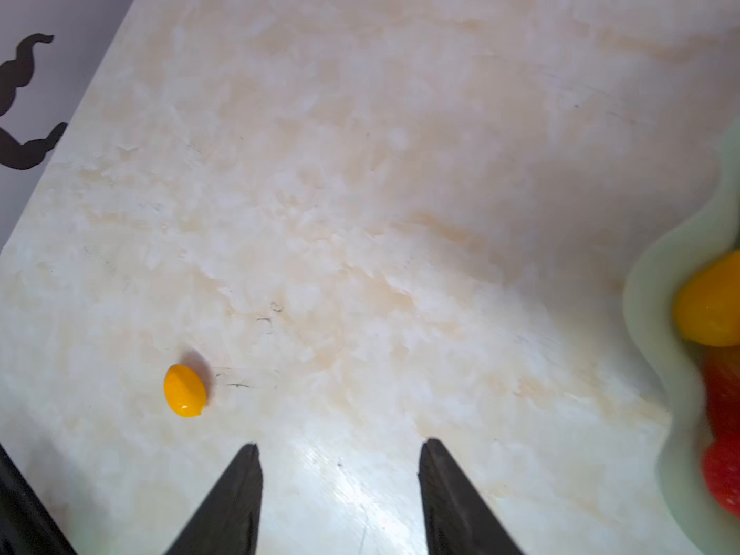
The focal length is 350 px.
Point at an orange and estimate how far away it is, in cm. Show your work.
Location: (183, 384)
Edges: (164, 390), (205, 390)
Size in pixels = 205 - 164 = 41 px
True size ≈ 2.7 cm
Distance = focal length * true size / size in pixels = 350 * 2.7 / 41 = 23.0 cm
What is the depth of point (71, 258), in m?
0.324
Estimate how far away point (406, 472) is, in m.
0.214
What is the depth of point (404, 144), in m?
0.243
